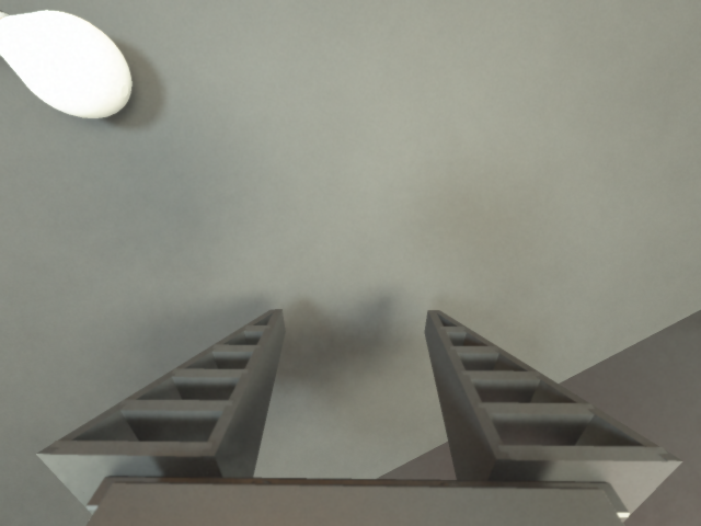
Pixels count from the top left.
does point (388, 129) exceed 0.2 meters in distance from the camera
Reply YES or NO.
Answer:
NO
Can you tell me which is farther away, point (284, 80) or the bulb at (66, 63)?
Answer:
The more distant is point (284, 80).
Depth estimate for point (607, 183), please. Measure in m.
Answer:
Roughly 0.135 meters.
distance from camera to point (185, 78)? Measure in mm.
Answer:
The depth is 104 millimeters.
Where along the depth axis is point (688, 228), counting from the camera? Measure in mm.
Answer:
Looks like 148 millimeters.
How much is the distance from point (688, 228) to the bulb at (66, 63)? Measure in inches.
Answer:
Straight line: 9.9 inches.
